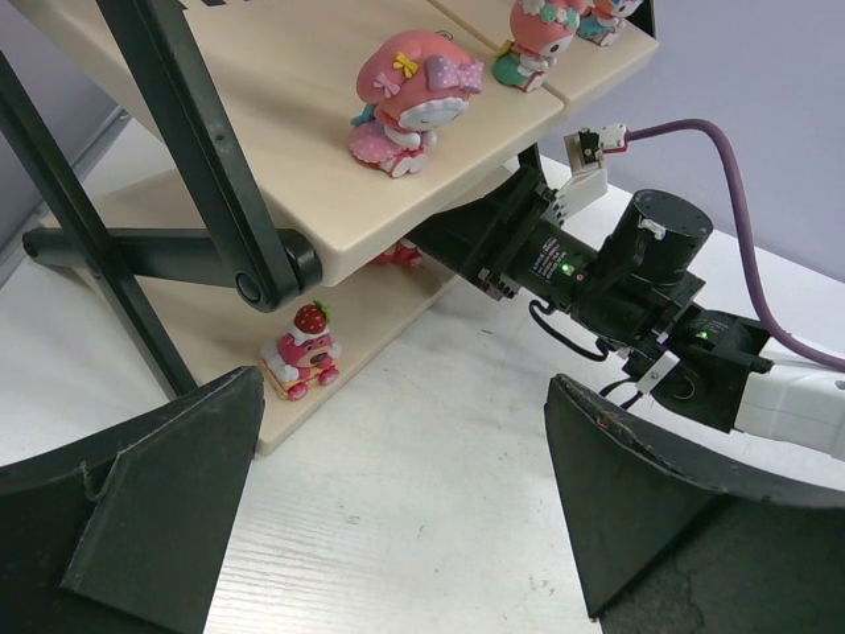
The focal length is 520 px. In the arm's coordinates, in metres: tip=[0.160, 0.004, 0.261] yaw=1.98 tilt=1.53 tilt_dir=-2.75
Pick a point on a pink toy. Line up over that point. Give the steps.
Pink toy: pixel (417, 82)
Spot straight below the gripper: (273, 560)
Gap right in the picture ≈ -0.011 m (measured in the arm's xy plane; from this camera angle, the point appears right of the landing spot)
Gap up in the picture ≈ 0.096 m
Picture right, in the arm's axes = (cos(yaw), sin(yaw)) = (cos(1.98), sin(1.98)) = (-0.398, 0.917)
Picture up, in the arm's axes = (-sin(yaw), cos(yaw)) = (-0.917, -0.398)
Move = gap right * picture right + gap up * picture up = -0.011 * (-0.398, 0.917) + 0.096 * (-0.917, -0.398) = (-0.084, -0.048) m
Target = tip + move = (0.160, 0.004) + (-0.084, -0.048) = (0.076, -0.044) m
Distance to move = sqrt((-0.084)^2 + (-0.048)^2) = 0.097 m
Lined up already (within 0.02 m)? 0.097 >= 0.02, so no
